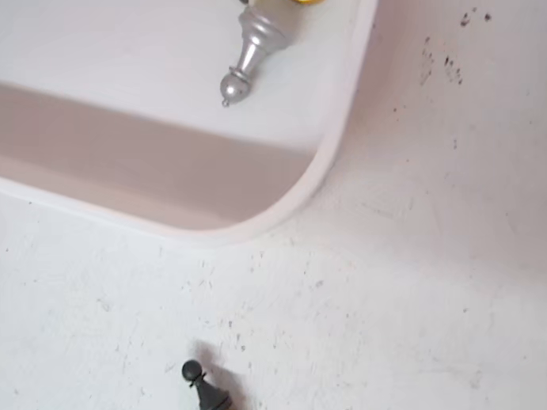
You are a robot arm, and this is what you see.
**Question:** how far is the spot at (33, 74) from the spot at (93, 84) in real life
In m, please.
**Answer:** Roughly 0.038 m.

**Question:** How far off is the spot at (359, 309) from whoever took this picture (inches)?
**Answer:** Roughly 9.2 in.

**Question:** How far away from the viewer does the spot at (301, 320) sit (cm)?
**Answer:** Roughly 23.8 cm.

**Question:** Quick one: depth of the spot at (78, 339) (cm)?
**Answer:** Roughly 25.4 cm.

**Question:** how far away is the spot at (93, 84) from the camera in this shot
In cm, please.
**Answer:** Roughly 27.5 cm.

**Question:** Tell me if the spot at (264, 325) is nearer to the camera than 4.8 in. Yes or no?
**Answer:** No.

